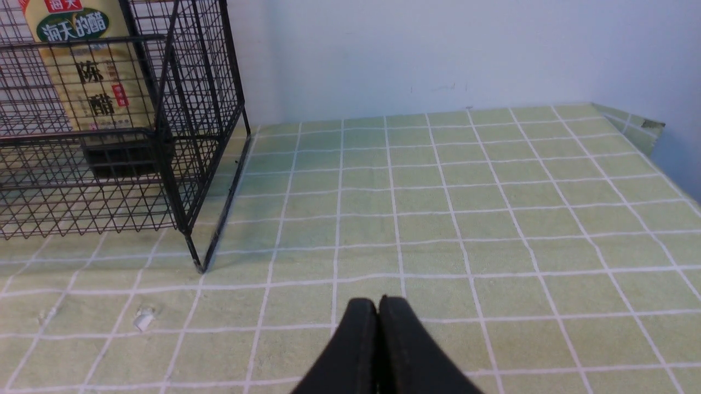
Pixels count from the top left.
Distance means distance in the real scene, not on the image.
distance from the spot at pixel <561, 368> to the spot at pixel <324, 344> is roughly 0.15 metres
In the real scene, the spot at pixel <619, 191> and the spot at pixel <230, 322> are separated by 0.35 metres, point to point.
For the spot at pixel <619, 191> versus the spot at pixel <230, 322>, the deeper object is the spot at pixel <619, 191>.
